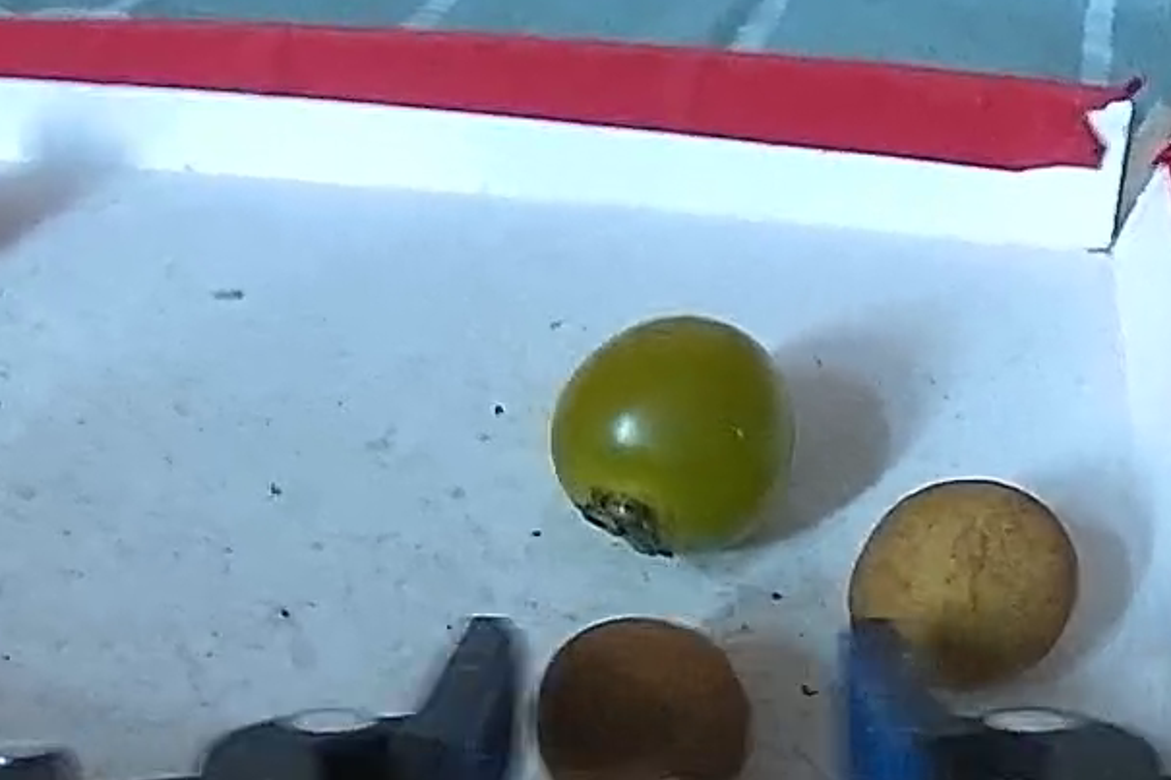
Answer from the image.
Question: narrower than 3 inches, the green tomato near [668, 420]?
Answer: Yes.

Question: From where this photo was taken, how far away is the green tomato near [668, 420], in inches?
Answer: That's 7.9 inches.

